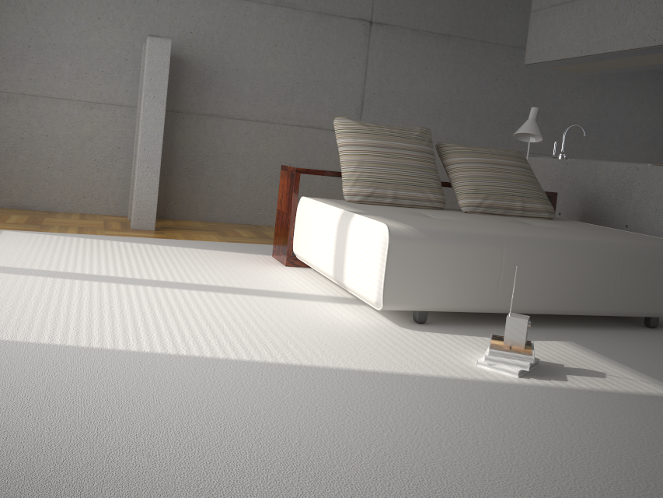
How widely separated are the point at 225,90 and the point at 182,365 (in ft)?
15.9

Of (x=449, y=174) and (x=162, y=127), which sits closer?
(x=449, y=174)

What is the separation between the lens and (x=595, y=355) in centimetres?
342

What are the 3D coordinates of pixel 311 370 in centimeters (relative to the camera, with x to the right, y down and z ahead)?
(-8, 47, 273)

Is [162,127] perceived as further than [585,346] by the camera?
Yes

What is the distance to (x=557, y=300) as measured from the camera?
151 inches

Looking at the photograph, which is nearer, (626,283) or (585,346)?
(585,346)

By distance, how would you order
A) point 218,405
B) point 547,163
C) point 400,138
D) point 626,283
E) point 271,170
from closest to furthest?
point 218,405, point 626,283, point 400,138, point 547,163, point 271,170

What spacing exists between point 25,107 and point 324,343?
469cm

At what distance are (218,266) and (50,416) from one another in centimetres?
267

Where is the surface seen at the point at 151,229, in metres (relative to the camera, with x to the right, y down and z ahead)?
(-1.58, -0.17, 6.04)

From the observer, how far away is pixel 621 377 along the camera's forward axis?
3111 mm

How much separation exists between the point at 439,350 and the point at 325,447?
127cm

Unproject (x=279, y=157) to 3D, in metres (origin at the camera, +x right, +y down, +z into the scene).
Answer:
(-0.56, -0.97, 7.27)

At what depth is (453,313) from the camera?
4.02m

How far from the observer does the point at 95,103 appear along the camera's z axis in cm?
658

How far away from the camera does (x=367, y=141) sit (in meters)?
4.87

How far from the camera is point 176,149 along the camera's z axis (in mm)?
6910

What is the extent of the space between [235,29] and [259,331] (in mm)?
4584

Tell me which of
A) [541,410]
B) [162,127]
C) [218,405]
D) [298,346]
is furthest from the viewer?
[162,127]

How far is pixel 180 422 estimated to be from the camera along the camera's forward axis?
2.12 metres

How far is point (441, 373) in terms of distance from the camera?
113 inches

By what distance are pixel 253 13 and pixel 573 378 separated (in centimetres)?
525
